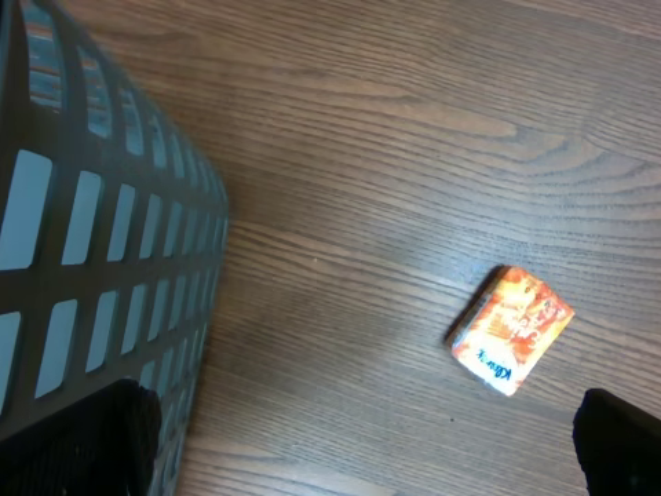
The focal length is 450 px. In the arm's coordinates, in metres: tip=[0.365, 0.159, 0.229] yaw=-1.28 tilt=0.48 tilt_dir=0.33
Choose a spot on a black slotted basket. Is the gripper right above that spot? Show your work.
Black slotted basket: at (75, 214)
Spot straight below the gripper: (367, 304)
Error right in the picture ≈ -0.075 m
Error up in the picture ≈ 0.042 m
Picture right, in the arm's axes = (cos(yaw), sin(yaw)) = (cos(-1.28), sin(-1.28)) = (0.287, -0.958)
Picture up, in the arm's axes = (-sin(yaw), cos(yaw)) = (0.958, 0.287)
Move = error right · picture right + error up · picture up = -0.075 · (0.287, -0.958) + 0.042 · (0.958, 0.287) = (0.019, 0.084) m
New position = tip + move = (0.365, 0.159) + (0.019, 0.084) = (0.384, 0.243) m
Length of the move = √(0.019² + 0.084²) = 0.086 m
Lined up (within 0.02 m)? 0.086 ≥ 0.02, so no
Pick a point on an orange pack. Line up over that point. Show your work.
Orange pack: at (518, 316)
Spot straight below the gripper: (367, 304)
Error right in the picture ≈ 0.103 m
Error up in the picture ≈ -0.005 m
Picture right, in the arm's axes = (cos(yaw), sin(yaw)) = (cos(-1.28), sin(-1.28)) = (0.287, -0.958)
Picture up, in the arm's axes = (-sin(yaw), cos(yaw)) = (0.958, 0.287)
Move = error right · picture right + error up · picture up = 0.103 · (0.287, -0.958) + (-0.005) · (0.958, 0.287) = (0.025, -0.100) m
New position = tip + move = (0.365, 0.159) + (0.025, -0.100) = (0.390, 0.059) m
Length of the move = √(0.025² + (-0.100)²) = 0.103 m
Lined up already (within 0.02 m)? 0.103 ≥ 0.02, so no
